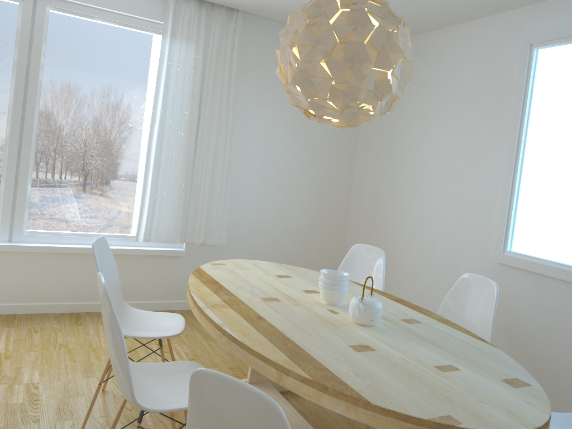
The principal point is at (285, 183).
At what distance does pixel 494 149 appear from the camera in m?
3.60

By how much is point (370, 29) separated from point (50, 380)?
8.45 ft

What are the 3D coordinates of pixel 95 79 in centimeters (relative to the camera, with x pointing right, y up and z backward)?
(-156, 85, -404)

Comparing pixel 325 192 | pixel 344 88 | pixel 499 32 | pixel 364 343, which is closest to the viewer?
pixel 364 343

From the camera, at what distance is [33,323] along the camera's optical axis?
12.1 ft

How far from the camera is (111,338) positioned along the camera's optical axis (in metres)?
1.74

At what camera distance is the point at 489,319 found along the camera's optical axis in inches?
104

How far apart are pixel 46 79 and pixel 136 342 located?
214 cm

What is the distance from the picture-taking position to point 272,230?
4.78 meters

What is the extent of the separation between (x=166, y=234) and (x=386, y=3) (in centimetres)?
278

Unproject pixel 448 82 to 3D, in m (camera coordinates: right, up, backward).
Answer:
(1.34, 0.83, -4.07)

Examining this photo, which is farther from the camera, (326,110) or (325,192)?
(325,192)

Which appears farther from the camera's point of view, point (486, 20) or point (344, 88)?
point (486, 20)

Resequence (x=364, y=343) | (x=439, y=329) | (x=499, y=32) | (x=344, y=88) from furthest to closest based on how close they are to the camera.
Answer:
(x=499, y=32) > (x=439, y=329) > (x=344, y=88) > (x=364, y=343)

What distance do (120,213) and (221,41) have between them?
1.72 metres

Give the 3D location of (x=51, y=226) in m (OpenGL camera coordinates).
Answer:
(-1.89, -0.35, -3.98)

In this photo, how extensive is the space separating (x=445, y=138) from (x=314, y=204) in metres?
1.49

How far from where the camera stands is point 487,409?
149 centimetres

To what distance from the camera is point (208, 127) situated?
14.2 feet

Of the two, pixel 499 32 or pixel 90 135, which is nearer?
pixel 499 32

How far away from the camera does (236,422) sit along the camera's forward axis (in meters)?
1.09

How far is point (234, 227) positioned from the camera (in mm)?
4598

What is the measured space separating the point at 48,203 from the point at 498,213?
344cm
